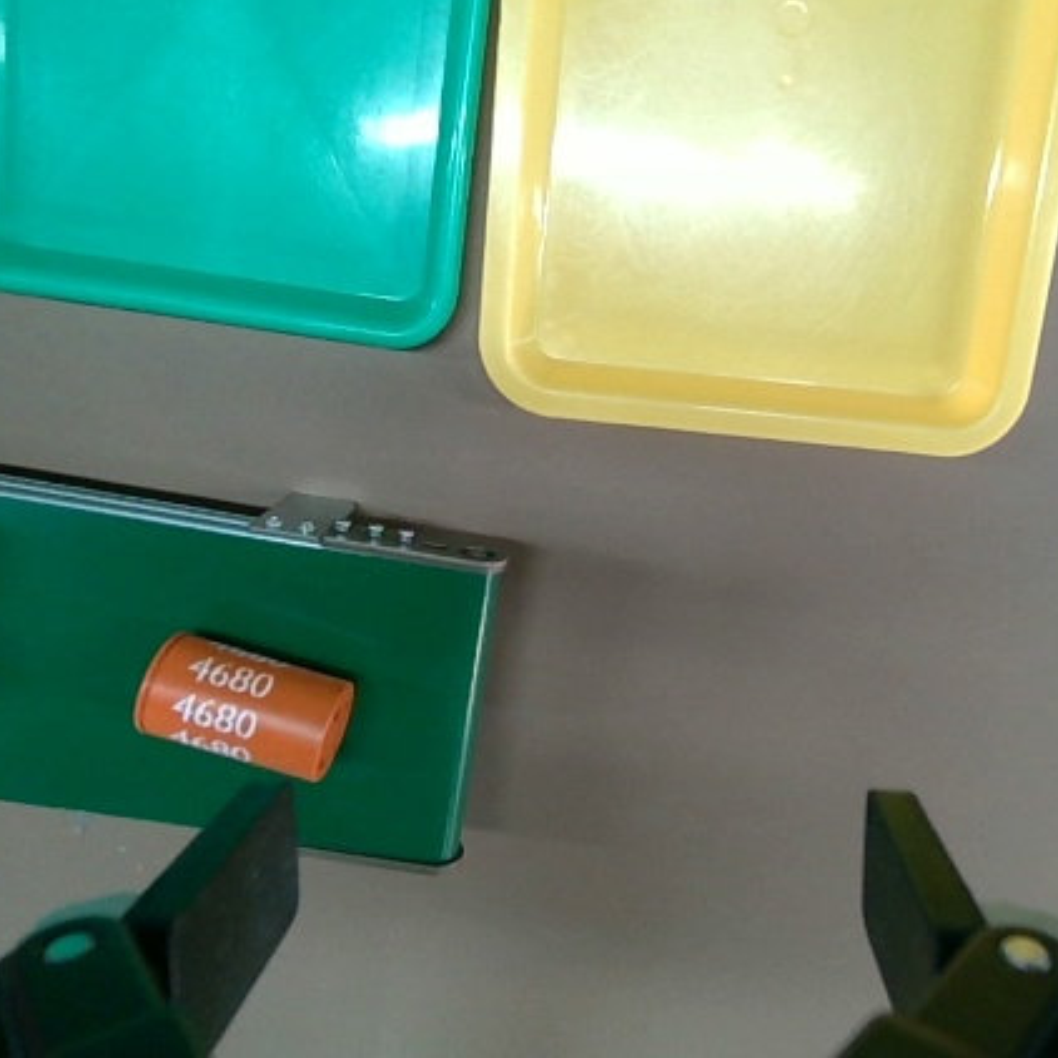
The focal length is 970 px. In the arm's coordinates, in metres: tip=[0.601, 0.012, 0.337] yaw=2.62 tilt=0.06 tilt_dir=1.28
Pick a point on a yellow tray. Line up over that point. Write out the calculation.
Yellow tray: at (793, 73)
Spot straight below the gripper: (616, 464)
Offset right in the picture ≈ 0.087 m
Offset up in the picture ≈ 0.188 m
Picture right, in the arm's axes = (cos(yaw), sin(yaw)) = (cos(2.62), sin(2.62)) = (-0.867, 0.498)
Picture up, in the arm's axes = (-sin(yaw), cos(yaw)) = (-0.498, -0.867)
Move = offset right · picture right + offset up · picture up = 0.087 · (-0.867, 0.498) + 0.188 · (-0.498, -0.867) = (-0.169, -0.120) m
New position = tip + move = (0.601, 0.012) + (-0.169, -0.120) = (0.432, -0.108) m
Distance to move = √((-0.169)² + (-0.120)²) = 0.207 m
Lined up already (within 0.02 m)? 0.207 ≥ 0.02, so no
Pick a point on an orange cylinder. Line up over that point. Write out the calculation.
Orange cylinder: at (226, 700)
Spot straight below the gripper: (616, 464)
Offset right in the picture ≈ -0.171 m
Offset up in the picture ≈ -0.089 m
Picture right, in the arm's axes = (cos(yaw), sin(yaw)) = (cos(2.62), sin(2.62)) = (-0.867, 0.498)
Picture up, in the arm's axes = (-sin(yaw), cos(yaw)) = (-0.498, -0.867)
Move = offset right · picture right + offset up · picture up = -0.171 · (-0.867, 0.498) + (-0.089) · (-0.498, -0.867) = (0.193, -0.008) m
New position = tip + move = (0.601, 0.012) + (0.193, -0.008) = (0.794, 0.004) m
Distance to move = √(0.193² + (-0.008)²) = 0.193 m
Lined up already (within 0.02 m)? 0.193 ≥ 0.02, so no
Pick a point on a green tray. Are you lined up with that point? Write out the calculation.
Green tray: at (199, 66)
Spot straight below the gripper: (616, 464)
Offset right in the picture ≈ -0.193 m
Offset up in the picture ≈ 0.194 m
Picture right, in the arm's axes = (cos(yaw), sin(yaw)) = (cos(2.62), sin(2.62)) = (-0.867, 0.498)
Picture up, in the arm's axes = (-sin(yaw), cos(yaw)) = (-0.498, -0.867)
Move = offset right · picture right + offset up · picture up = -0.193 · (-0.867, 0.498) + 0.194 · (-0.498, -0.867) = (0.071, -0.264) m
New position = tip + move = (0.601, 0.012) + (0.071, -0.264) = (0.672, -0.252) m
Distance to move = √(0.071² + (-0.264)²) = 0.273 m
Lined up (within 0.02 m)? 0.273 ≥ 0.02, so no
